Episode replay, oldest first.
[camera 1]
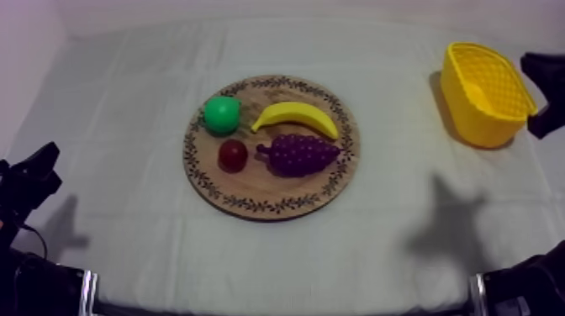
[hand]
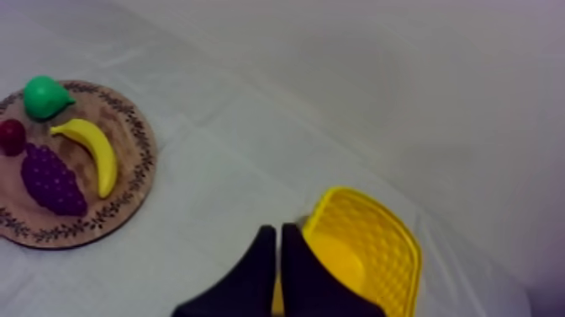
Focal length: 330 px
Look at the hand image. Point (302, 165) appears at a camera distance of fifty-eight centimetres.
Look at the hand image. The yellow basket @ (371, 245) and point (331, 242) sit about six centimetres from each other.
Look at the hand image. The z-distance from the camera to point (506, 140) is fifty-four centimetres.
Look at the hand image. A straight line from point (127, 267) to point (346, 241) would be thirty-two centimetres long.
